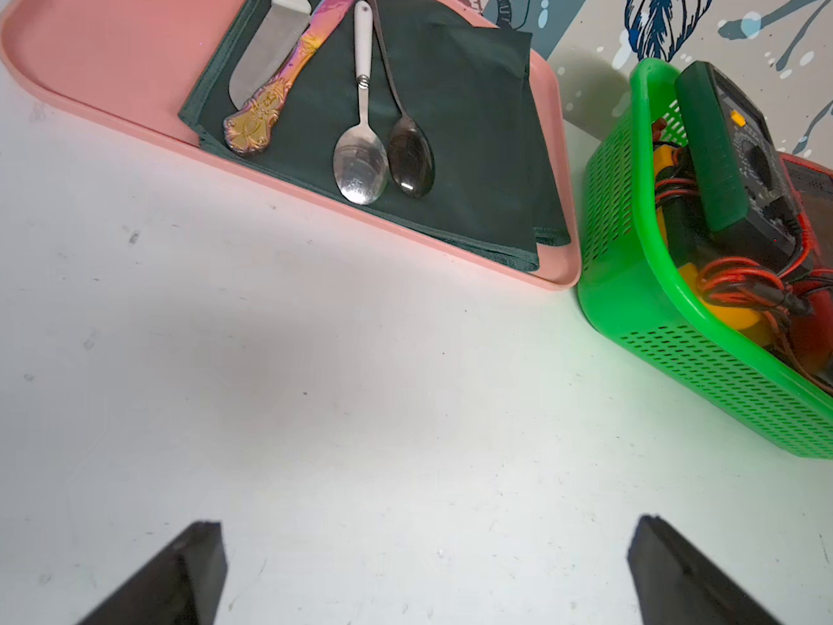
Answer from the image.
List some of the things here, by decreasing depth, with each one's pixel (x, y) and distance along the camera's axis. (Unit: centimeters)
- metal spoon: [360, 161]; 28.1 cm
- green multimeter: [749, 208]; 25.5 cm

